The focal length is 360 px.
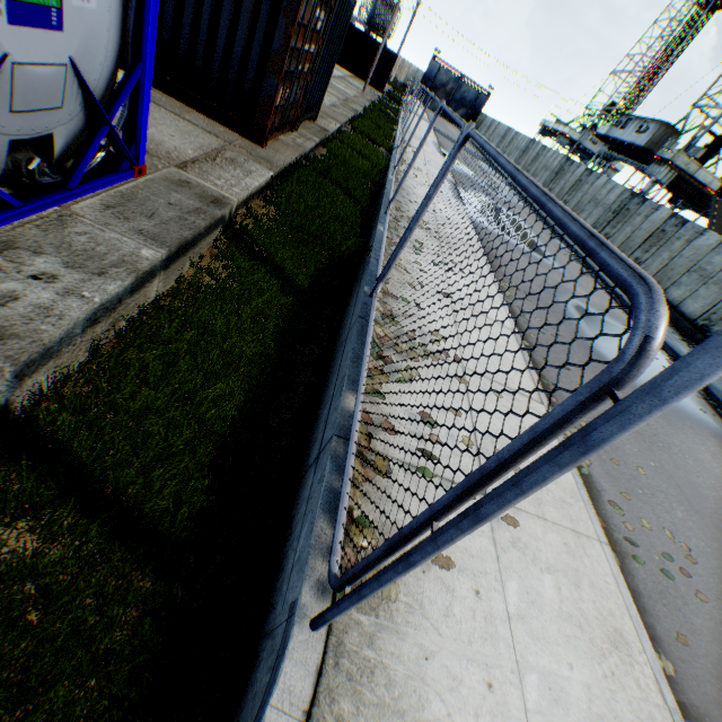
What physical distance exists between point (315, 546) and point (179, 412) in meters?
1.78

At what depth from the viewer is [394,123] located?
72.2 ft

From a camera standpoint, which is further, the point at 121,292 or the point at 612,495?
the point at 612,495

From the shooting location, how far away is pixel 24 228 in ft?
9.82

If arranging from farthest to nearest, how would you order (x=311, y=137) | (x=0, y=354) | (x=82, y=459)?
(x=311, y=137)
(x=82, y=459)
(x=0, y=354)

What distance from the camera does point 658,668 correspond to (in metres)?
2.81

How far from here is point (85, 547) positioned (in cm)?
217

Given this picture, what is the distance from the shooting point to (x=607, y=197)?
22.6 meters

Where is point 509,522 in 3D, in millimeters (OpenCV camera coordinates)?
(1258, 1373, 3062)

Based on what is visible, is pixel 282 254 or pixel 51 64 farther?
pixel 282 254

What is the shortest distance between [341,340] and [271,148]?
5028 mm

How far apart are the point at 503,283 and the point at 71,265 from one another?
850cm

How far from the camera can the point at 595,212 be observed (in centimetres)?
2317

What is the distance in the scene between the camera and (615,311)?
507 inches

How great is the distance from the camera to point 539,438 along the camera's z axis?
3.33 feet

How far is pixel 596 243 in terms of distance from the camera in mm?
1121

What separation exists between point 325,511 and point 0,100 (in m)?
3.63

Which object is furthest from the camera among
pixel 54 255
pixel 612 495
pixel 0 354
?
pixel 612 495

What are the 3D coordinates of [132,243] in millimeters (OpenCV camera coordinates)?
(-2199, -1135, 3475)

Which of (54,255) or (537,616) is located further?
(54,255)

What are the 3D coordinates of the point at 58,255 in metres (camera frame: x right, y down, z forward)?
(-2.48, -0.86, 2.96)

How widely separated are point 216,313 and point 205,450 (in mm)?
1737

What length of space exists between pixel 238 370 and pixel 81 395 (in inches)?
57.9
